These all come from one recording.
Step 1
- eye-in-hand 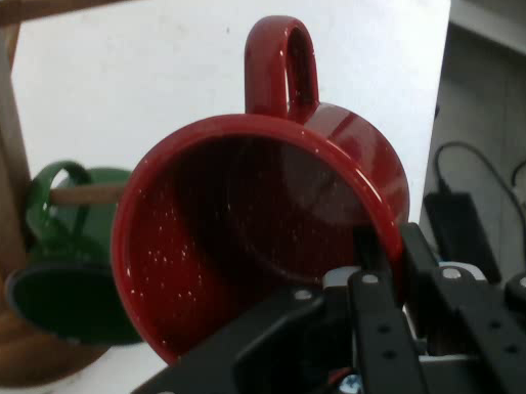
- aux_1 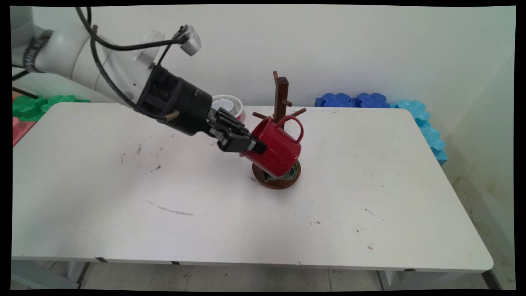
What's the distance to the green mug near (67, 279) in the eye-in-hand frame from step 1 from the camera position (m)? 0.330 meters
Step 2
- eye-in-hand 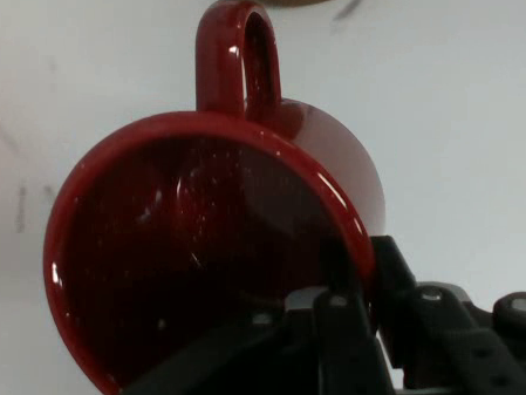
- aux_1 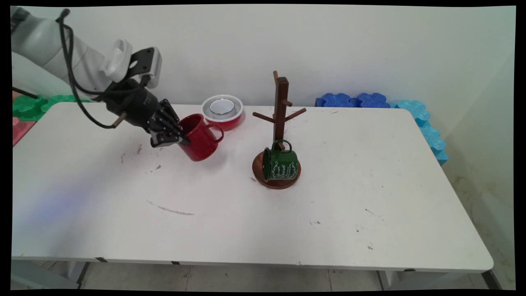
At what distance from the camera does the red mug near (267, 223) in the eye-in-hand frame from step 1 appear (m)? 0.251 meters
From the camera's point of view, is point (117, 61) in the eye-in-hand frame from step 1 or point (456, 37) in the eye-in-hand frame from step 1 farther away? Point (456, 37) in the eye-in-hand frame from step 1
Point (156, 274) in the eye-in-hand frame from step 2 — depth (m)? 0.238 meters
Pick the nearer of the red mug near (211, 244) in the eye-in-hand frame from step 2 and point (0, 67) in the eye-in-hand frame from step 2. The red mug near (211, 244) in the eye-in-hand frame from step 2
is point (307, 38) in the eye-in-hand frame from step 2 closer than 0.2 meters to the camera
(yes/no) No
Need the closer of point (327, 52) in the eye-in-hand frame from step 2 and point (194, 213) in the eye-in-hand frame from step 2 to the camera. Point (194, 213) in the eye-in-hand frame from step 2
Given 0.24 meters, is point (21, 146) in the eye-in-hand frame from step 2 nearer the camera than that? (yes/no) No
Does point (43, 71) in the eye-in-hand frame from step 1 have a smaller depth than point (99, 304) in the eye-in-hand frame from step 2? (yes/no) No
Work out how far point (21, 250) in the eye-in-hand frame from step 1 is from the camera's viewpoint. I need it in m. 0.344 meters
